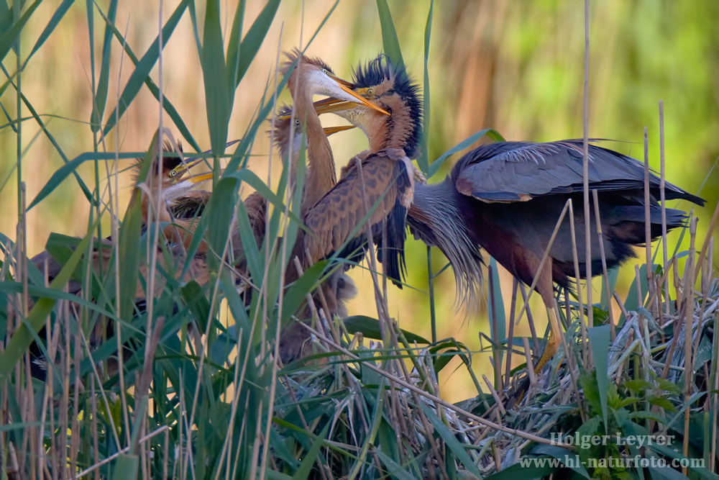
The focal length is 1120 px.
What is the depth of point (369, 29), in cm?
280.3
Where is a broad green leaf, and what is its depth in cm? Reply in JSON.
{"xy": [497, 313], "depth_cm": 187.0}
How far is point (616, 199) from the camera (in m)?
2.032
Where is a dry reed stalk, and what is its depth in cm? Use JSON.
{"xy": [440, 401], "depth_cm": 146.8}
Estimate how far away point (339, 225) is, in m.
2.036
